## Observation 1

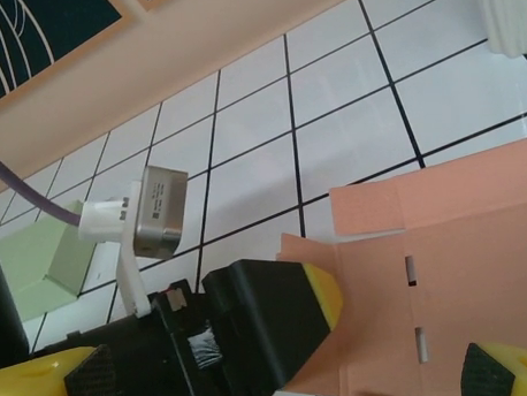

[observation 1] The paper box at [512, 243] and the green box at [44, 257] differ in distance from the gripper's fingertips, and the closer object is the paper box.
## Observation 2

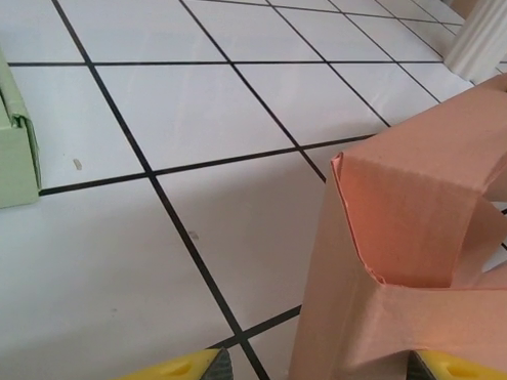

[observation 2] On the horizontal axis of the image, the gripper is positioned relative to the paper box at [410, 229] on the left.
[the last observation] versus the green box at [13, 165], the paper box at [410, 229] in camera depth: closer
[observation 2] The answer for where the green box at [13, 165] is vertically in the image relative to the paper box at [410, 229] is up.
